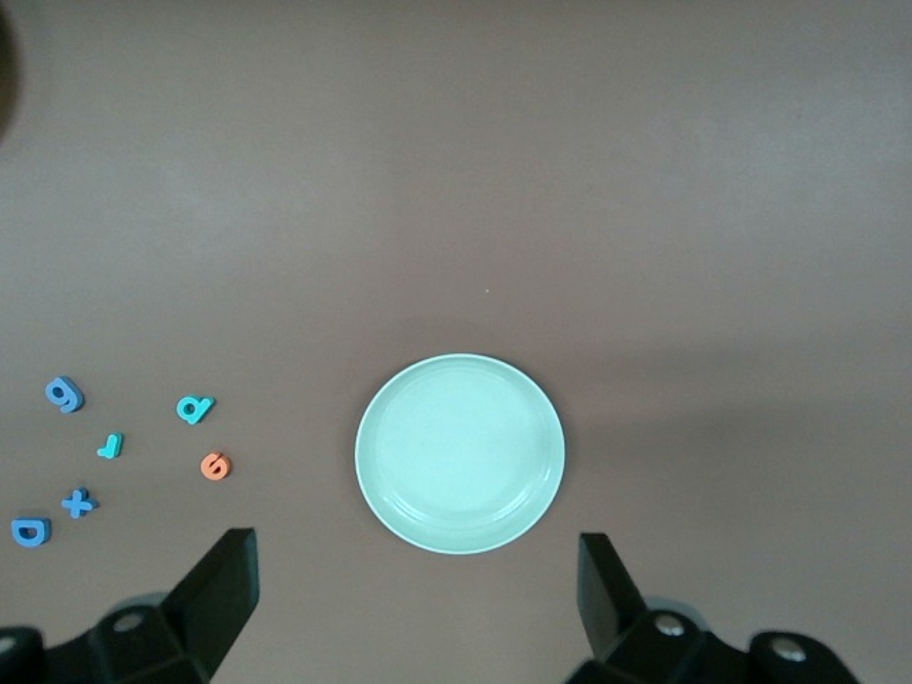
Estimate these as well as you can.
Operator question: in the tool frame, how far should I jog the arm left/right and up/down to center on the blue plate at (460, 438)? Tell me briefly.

Move 0.016m to the right and 0.075m down.

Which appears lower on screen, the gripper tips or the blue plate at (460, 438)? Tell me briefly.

The gripper tips are lower in the photo.

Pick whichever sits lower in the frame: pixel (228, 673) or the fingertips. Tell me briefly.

In the frame, pixel (228, 673) appears lower than the fingertips.

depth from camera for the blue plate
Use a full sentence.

The distance from the camera to the blue plate comes out to 0.539m.

